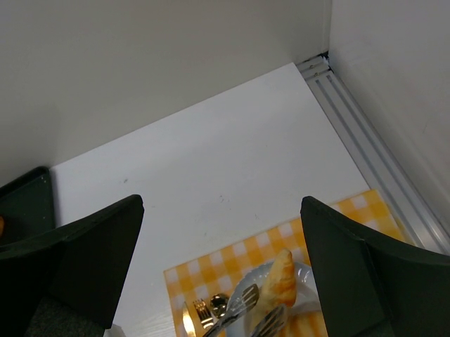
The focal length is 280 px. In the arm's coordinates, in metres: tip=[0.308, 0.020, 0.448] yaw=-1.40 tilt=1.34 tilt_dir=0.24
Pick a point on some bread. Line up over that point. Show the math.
Bread: pixel (282, 279)
Going straight down, the gripper lands at: (285, 265)
Error right in the image ≈ -0.005 m
Error up in the image ≈ -0.018 m
Image right, in the arm's axes = (cos(yaw), sin(yaw)) = (cos(-1.40), sin(-1.40)) = (0.170, -0.985)
Image up, in the arm's axes = (-sin(yaw), cos(yaw)) = (0.985, 0.170)
Move = error right · image right + error up · image up = -0.005 · (0.170, -0.985) + (-0.018) · (0.985, 0.170) = (-0.019, 0.002) m
Goal = tip + move = (0.308, 0.020) + (-0.019, 0.002) = (0.289, 0.022) m
Length of the move = √((-0.019)² + 0.002²) = 0.019 m
Lined up to begin with (within 0.02 m)? 0.019 < 0.02, so yes
